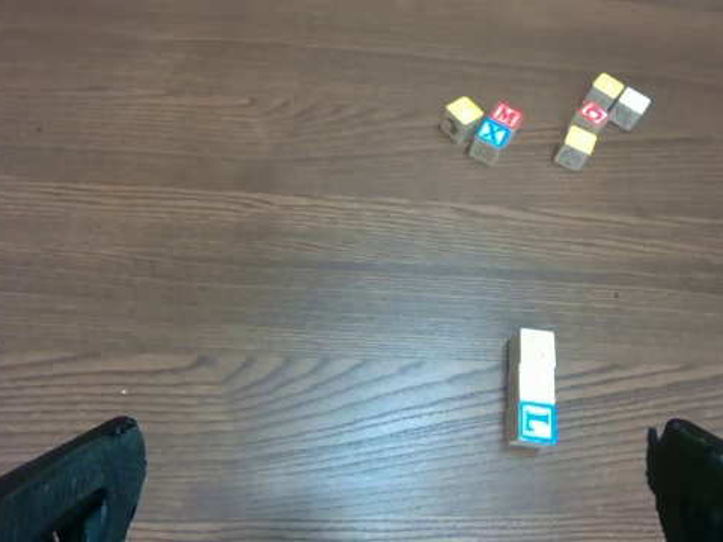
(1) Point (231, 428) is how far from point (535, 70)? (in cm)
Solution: 52.5 cm.
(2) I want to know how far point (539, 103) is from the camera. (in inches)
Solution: 22.1 in.
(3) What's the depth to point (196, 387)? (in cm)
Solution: 39.0 cm.
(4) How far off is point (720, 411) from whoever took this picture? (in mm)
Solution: 412 mm.
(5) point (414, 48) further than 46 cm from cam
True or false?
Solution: True.
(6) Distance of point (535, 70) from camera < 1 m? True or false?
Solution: True.
